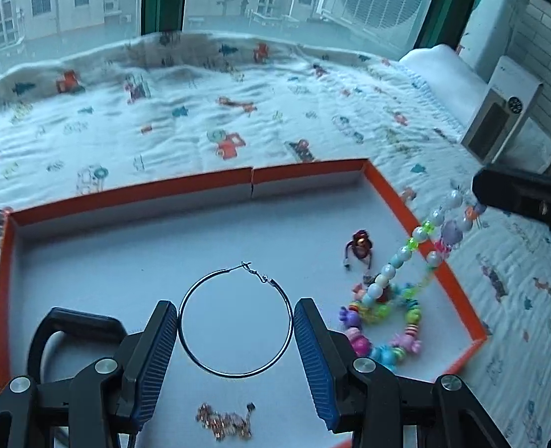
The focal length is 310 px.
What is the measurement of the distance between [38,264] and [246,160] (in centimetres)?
19.3

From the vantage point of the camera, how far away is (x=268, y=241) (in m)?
0.219

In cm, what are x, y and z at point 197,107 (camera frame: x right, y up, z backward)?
(-8.1, 12.6, -30.5)

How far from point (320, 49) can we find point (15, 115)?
1.560 ft

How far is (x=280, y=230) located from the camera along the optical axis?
0.751 ft

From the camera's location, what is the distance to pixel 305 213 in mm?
246

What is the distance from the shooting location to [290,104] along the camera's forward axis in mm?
356

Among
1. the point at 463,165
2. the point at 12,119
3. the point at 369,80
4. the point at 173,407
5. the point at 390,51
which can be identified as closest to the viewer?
the point at 173,407

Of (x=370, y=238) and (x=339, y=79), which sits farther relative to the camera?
(x=339, y=79)

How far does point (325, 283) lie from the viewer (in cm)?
20.8

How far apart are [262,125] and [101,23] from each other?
0.861ft

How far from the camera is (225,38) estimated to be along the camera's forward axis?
36.4 cm

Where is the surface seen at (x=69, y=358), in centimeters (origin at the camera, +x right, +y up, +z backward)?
(-11.5, -7.7, -13.2)

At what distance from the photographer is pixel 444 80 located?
49.3 cm

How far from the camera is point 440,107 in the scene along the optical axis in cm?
49.1

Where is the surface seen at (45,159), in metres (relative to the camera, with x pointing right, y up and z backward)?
(-0.204, 0.059, -0.213)

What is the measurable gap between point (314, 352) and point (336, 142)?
0.271 meters

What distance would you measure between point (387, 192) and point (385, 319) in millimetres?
112

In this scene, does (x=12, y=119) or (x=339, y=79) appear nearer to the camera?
(x=12, y=119)

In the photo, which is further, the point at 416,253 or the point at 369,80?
the point at 369,80

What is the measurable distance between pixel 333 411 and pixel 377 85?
517mm

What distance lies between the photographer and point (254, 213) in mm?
233

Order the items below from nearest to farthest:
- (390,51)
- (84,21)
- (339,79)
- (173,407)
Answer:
(173,407)
(84,21)
(339,79)
(390,51)
